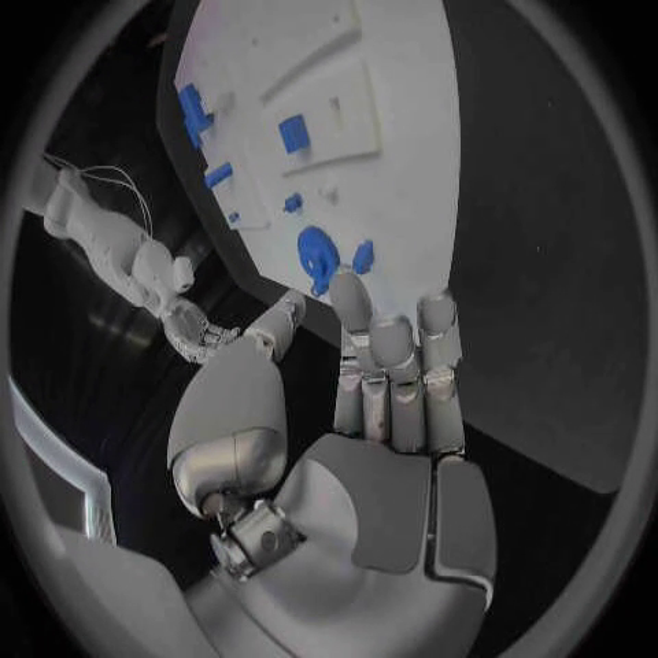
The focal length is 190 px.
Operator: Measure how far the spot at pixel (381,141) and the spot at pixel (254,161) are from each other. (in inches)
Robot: approximately 6.3 in
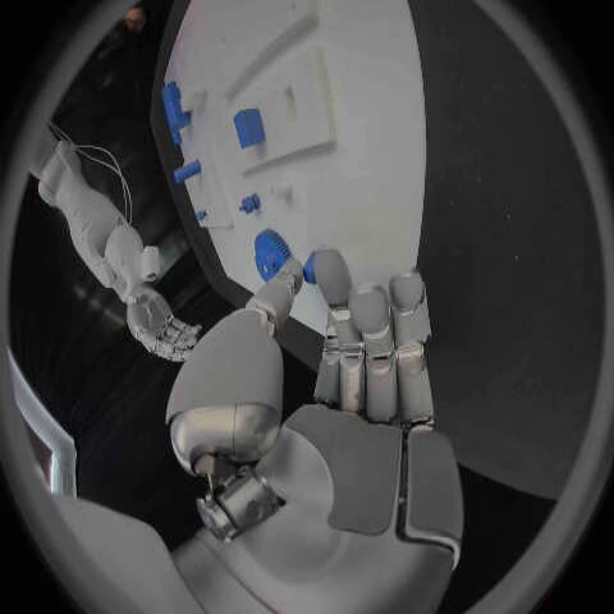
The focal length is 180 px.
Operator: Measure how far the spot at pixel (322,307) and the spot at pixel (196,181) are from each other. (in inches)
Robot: approximately 9.9 in
